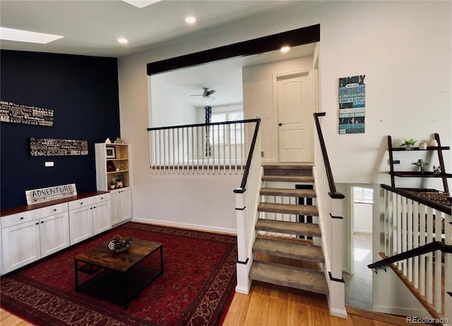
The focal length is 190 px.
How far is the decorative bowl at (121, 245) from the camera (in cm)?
232.8
